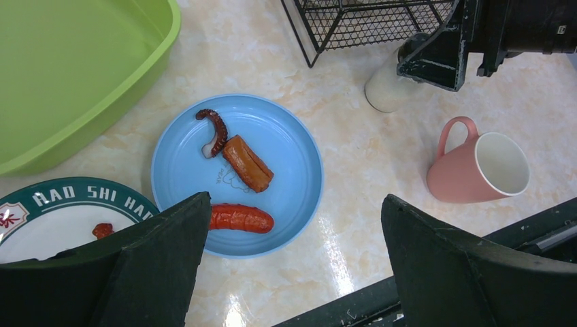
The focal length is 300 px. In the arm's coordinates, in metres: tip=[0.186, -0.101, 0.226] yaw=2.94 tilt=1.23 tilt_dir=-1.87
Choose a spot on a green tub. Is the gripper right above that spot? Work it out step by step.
Green tub: at (85, 49)
Where the gripper would land: (248, 239)
Error right in the image ≈ -0.215 m
Error up in the image ≈ 0.224 m
Image right, in the arm's axes = (cos(yaw), sin(yaw)) = (cos(2.94), sin(2.94)) = (-0.980, 0.200)
Image up, in the arm's axes = (-sin(yaw), cos(yaw)) = (-0.200, -0.980)
Move = error right * image right + error up * image up = -0.215 * (-0.980, 0.200) + 0.224 * (-0.200, -0.980) = (0.166, -0.263) m
Goal = tip + move = (0.186, -0.101) + (0.166, -0.263) = (0.352, -0.364) m
Length of the move = sqrt(0.166^2 + (-0.263)^2) = 0.311 m
Lined up (within 0.02 m)? 0.311 >= 0.02, so no
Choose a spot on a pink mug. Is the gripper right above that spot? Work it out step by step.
Pink mug: at (480, 174)
Where the gripper would land: (248, 239)
Error right in the image ≈ 0.254 m
Error up in the image ≈ 0.071 m
Image right, in the arm's axes = (cos(yaw), sin(yaw)) = (cos(2.94), sin(2.94)) = (-0.980, 0.200)
Image up, in the arm's axes = (-sin(yaw), cos(yaw)) = (-0.200, -0.980)
Move = error right * image right + error up * image up = 0.254 * (-0.980, 0.200) + 0.071 * (-0.200, -0.980) = (-0.263, -0.019) m
Goal = tip + move = (0.186, -0.101) + (-0.263, -0.019) = (-0.077, -0.120) m
Length of the move = sqrt((-0.263)^2 + (-0.019)^2) = 0.264 m
Lined up (within 0.02 m)? 0.264 >= 0.02, so no
